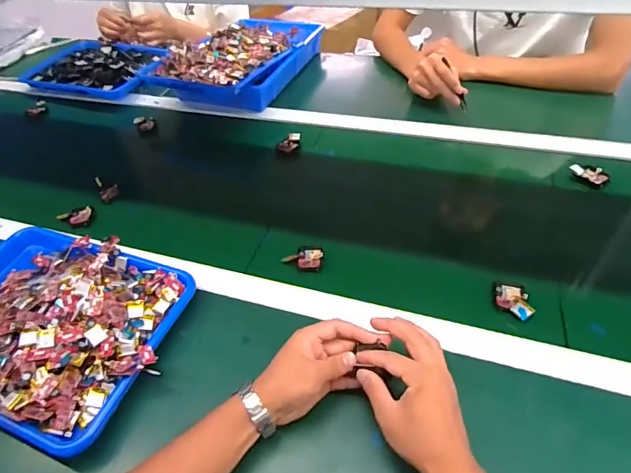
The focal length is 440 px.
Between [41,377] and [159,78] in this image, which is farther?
[159,78]

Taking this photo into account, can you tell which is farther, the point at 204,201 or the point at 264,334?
the point at 204,201

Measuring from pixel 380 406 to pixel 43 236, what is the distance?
575mm

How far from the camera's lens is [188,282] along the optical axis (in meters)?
0.576

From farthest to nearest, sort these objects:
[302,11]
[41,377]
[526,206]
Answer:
[302,11] > [526,206] > [41,377]

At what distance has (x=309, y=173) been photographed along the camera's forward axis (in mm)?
826

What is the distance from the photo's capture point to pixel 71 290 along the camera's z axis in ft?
1.760

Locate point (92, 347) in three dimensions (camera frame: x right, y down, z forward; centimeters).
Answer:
(-25.7, 12.8, 50.0)

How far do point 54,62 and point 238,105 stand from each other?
1.813 feet

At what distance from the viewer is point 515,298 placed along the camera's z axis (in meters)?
0.563

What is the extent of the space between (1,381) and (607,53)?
3.471 feet

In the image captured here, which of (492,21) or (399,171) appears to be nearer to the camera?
(399,171)

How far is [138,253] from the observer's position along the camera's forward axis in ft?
2.065

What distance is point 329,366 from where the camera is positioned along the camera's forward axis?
0.459m

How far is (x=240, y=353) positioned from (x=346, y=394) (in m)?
0.150

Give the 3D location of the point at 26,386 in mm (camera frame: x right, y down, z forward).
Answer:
(-320, 166, 477)

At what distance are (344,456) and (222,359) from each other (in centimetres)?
19.2

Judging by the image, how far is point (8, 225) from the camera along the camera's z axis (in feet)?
2.434

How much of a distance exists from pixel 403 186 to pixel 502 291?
13.17 inches

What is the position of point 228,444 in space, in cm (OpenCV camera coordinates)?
(-8.4, 19.8, 42.3)

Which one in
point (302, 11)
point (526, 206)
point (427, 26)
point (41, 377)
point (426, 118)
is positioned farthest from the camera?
point (302, 11)

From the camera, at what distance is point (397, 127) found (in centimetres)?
86.2

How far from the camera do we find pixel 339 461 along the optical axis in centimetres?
44.4
